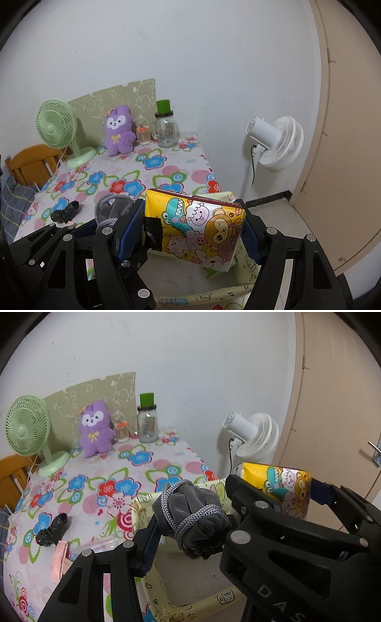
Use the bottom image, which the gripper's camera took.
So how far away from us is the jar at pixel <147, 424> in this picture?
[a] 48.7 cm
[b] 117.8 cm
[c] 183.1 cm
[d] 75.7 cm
a
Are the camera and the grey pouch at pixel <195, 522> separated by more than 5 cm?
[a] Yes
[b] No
a
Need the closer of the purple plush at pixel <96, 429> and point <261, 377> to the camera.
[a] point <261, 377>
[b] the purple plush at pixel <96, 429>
b
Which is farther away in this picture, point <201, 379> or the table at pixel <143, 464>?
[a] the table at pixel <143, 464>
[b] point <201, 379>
b
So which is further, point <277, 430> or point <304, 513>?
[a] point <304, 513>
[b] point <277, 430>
b
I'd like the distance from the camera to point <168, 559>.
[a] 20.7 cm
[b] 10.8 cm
a
